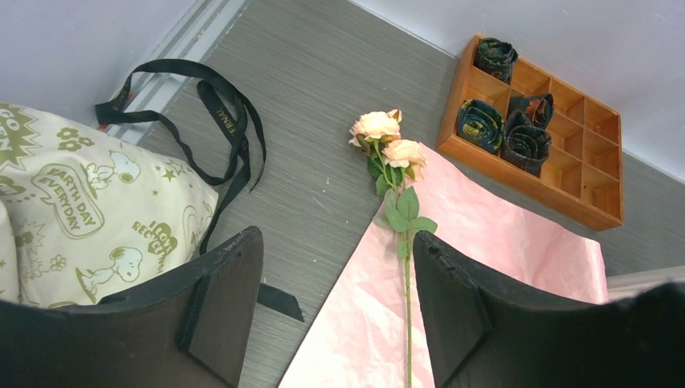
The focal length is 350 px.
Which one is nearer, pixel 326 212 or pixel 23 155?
pixel 23 155

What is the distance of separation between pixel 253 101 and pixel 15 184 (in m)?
0.303

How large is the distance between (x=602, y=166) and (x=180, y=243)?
74.6 cm

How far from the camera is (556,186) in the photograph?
636 mm

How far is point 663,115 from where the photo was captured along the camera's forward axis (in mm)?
674

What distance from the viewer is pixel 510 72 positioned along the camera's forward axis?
63.2 centimetres

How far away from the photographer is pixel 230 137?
48.8 cm

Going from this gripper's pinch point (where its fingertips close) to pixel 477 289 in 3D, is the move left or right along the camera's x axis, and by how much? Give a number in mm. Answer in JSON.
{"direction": "right", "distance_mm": 35}

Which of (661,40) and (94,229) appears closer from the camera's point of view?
(94,229)

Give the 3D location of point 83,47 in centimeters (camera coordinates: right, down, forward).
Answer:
(-31.1, -17.9, 41.5)

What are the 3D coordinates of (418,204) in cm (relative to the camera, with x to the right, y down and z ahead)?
(11.3, 1.3, 51.5)

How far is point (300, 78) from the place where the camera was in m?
0.562

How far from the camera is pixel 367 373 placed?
1.393ft

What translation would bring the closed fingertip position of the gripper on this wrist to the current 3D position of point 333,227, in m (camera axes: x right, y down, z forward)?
(-0.010, 0.026, 0.337)

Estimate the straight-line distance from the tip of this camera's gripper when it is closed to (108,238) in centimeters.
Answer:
27.2

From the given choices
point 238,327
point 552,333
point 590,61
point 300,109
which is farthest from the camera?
point 590,61

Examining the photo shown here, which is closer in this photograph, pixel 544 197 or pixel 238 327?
pixel 238 327

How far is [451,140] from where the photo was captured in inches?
21.82

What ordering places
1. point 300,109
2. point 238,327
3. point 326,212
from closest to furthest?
point 238,327
point 326,212
point 300,109

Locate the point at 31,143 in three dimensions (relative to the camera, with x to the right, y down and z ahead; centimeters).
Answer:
(-26.7, -4.5, 29.7)

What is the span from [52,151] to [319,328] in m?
0.326

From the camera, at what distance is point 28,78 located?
363 millimetres

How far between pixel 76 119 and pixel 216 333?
497mm

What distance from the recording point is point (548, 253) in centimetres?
50.9

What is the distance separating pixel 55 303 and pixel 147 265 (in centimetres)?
7.8

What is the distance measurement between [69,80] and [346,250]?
40.4 centimetres

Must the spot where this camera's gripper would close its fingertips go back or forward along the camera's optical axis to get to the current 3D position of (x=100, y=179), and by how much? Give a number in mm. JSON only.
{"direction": "forward", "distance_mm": 163}
